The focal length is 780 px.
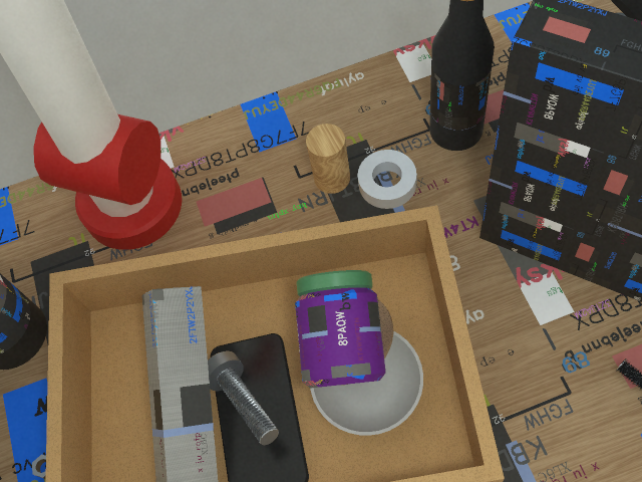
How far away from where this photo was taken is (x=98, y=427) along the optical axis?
763 mm

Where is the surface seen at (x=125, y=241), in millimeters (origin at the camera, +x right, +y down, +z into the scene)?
(-206, 1, 831)

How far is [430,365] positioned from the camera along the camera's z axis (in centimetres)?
75.5

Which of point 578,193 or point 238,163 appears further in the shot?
point 238,163

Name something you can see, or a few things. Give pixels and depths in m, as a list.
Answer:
- bolt (237, 393): 0.715 m
- jar (339, 328): 0.645 m
- cylinder (328, 158): 0.795 m

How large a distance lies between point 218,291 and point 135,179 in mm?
143

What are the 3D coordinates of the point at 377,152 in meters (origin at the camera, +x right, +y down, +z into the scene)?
(0.062, -0.097, 0.853)

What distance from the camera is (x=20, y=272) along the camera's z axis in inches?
33.60

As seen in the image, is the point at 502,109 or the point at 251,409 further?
the point at 251,409

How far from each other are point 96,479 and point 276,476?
0.172 m

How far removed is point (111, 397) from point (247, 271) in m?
0.180

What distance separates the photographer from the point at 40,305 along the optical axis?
833 mm

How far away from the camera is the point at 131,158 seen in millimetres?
751

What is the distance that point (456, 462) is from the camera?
71.1 cm

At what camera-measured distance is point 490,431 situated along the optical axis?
650 millimetres

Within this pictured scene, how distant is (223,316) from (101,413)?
14.9 centimetres

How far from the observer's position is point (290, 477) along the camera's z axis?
713 mm

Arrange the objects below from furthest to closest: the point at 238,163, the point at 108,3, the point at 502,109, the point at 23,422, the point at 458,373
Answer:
the point at 108,3, the point at 238,163, the point at 23,422, the point at 458,373, the point at 502,109
